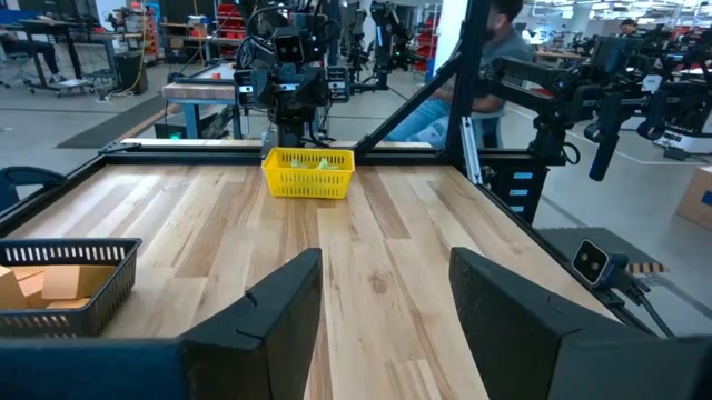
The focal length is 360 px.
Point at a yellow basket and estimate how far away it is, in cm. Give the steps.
Pixel: (295, 182)
Endpoints: (265, 171), (350, 174)
Span in the image = √((350 - 265)² + (174 - 171)²) = 85 px
True span ≈ 14.1 cm
Depth = focal length · true span / span in the image = 360 · 14.1 / 85 = 59.7 cm
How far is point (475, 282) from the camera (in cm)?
8.8
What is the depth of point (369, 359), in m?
0.327
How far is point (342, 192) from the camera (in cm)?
62.1
